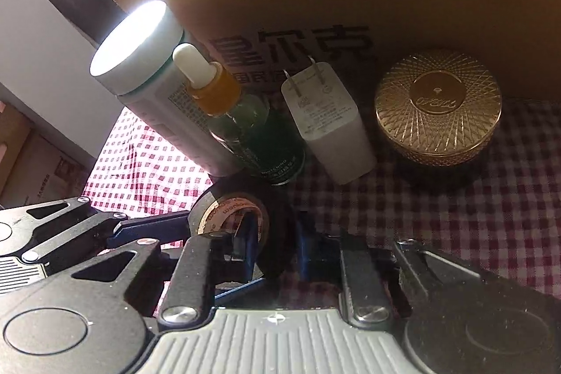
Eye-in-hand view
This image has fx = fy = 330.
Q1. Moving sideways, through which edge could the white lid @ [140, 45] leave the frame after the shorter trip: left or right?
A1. Left.

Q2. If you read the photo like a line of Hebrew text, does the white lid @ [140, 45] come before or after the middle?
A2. After.

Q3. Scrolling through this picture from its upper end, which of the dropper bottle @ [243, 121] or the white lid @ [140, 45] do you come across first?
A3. The white lid.

